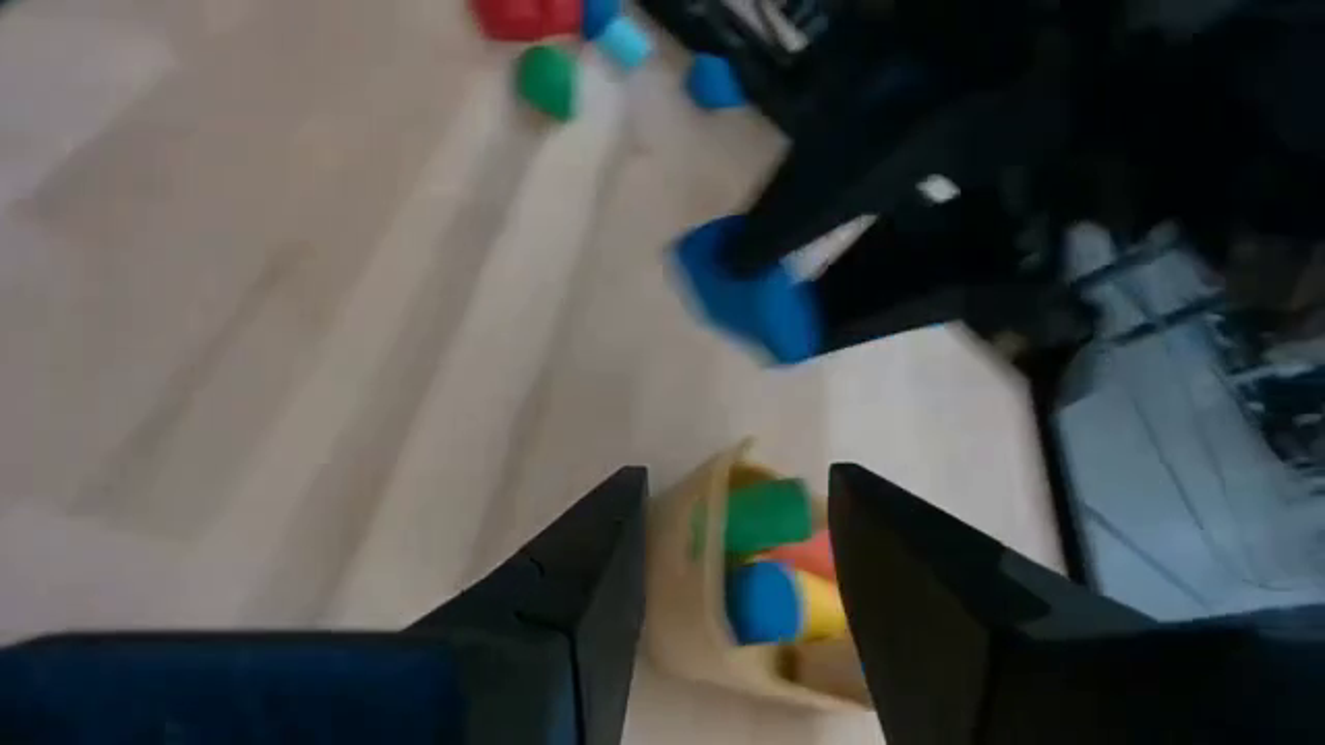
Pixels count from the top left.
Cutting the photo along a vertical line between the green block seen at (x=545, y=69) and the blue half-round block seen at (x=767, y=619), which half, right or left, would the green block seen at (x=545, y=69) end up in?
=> Left
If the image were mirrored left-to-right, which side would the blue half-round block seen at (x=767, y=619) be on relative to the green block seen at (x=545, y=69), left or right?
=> Left
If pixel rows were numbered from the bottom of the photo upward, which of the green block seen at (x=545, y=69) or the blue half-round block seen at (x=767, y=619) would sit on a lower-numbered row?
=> The blue half-round block
